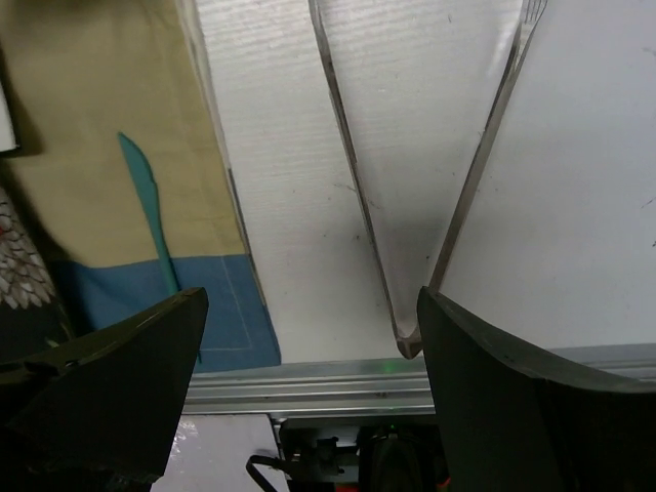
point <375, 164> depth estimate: 26.0 centimetres
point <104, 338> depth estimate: 9.5 centimetres
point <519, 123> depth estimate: 24.2 centimetres
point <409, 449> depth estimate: 31.6 centimetres
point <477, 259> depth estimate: 28.0 centimetres
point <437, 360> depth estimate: 12.5 centimetres
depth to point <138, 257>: 29.9 centimetres
